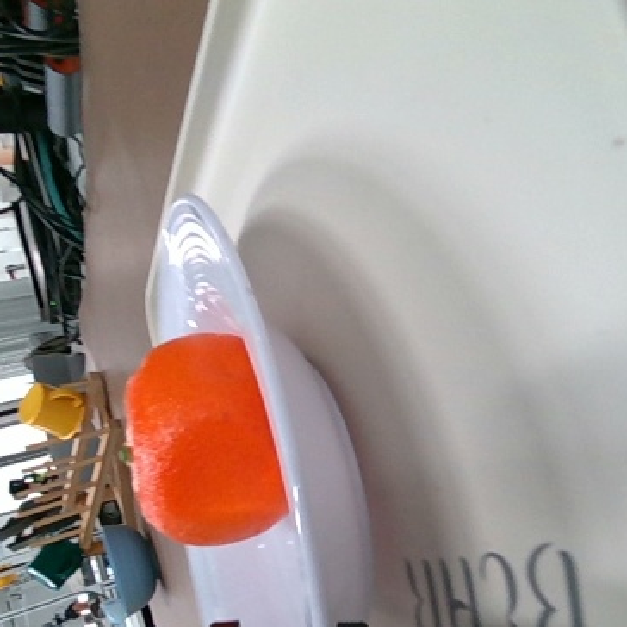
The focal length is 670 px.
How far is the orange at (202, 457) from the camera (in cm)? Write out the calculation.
Actual size ~ 6.7 cm
Edges: (173, 340), (225, 545)
Size in the image = sqrt((225 - 173)**2 + (545 - 340)**2) = 211 px
Distance from the camera = focal length * actual size / size in the image = 670 * 6.7 / 211 = 21.3 cm
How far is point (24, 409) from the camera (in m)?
0.958
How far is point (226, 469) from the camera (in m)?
0.199
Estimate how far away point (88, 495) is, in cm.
101.6
